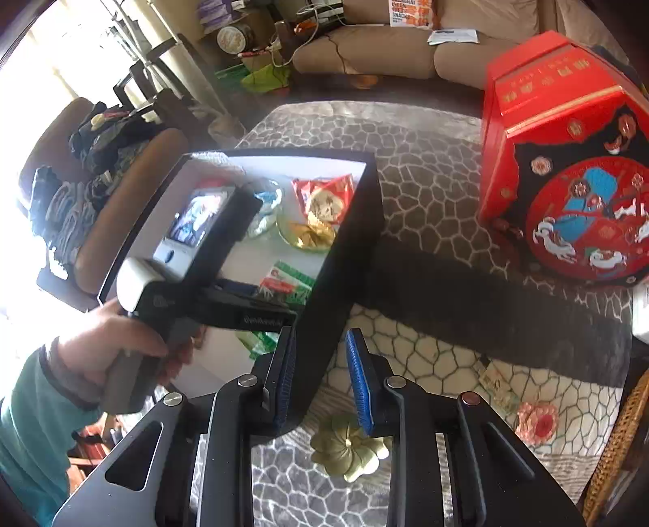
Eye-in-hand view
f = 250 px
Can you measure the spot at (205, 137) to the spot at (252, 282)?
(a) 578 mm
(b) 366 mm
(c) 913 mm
c
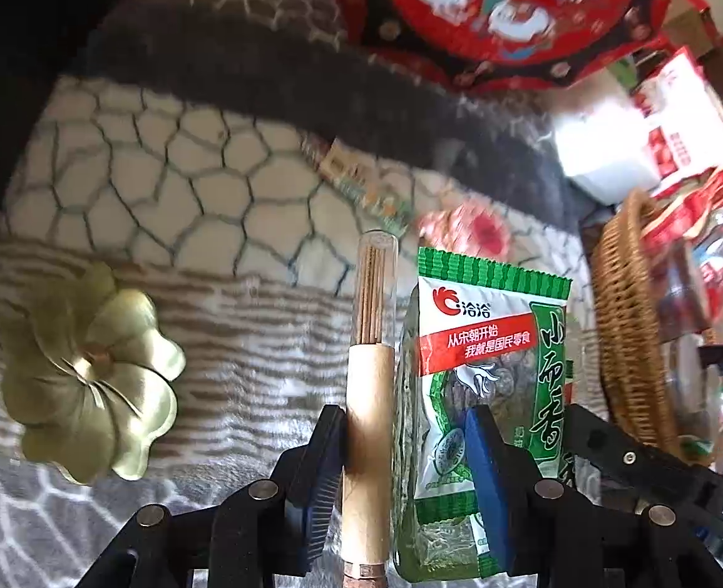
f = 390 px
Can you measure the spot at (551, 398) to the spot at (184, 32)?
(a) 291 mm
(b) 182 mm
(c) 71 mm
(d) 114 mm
a
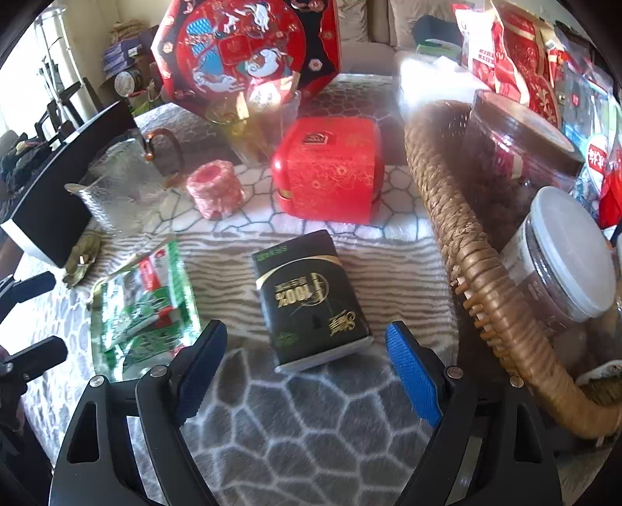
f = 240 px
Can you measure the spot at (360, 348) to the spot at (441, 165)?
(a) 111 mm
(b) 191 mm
a
